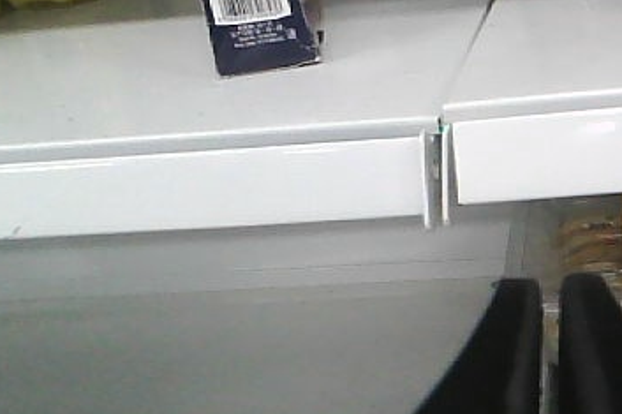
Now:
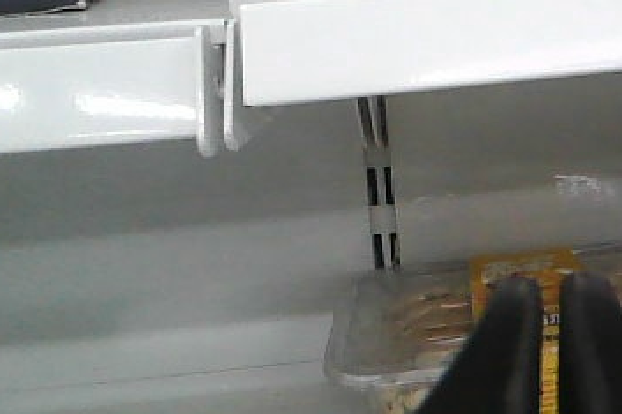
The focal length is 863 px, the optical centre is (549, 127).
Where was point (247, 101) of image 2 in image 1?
[460, 200]
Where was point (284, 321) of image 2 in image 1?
[467, 229]
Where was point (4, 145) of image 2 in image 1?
[287, 217]
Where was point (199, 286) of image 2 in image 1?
hidden
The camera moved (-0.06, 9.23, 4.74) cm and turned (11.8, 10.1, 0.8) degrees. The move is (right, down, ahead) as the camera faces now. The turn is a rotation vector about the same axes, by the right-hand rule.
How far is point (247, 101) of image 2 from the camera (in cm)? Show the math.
In image 1: (460, 200)
Lens distortion: small
Without the rotation = (460, 200) rotated by (-11.8, -10.1, -0.8) degrees = (297, 394)
Disparity in y = 394 − 101 = 293 px
Pixels from centre = 394 − 127 = 267 px
Depth = (focal length × move down − pixels from centre × move ahead) ÷ disparity = (863 × 9.23 − 267 × 4.74) ÷ 293 = (7965.49 − 1265.58) ÷ 293 = 6699.91 ÷ 293 = 22.9 cm
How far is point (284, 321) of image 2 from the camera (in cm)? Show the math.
In image 1: (467, 229)
Lens distortion: small
Without the rotation = (467, 229) rotated by (-11.8, -10.1, -0.8) degrees = (304, 426)
Disparity in y = 426 − 321 = 105 px
Pixels from centre = 426 − 127 = 299 px
Depth = (focal length × move down − pixels from centre × move ahead) ÷ disparity = (863 × 9.23 − 299 × 4.74) ÷ 105 = (7965.49 − 1417.26) ÷ 105 = 6548.23 ÷ 105 = 62.4 cm
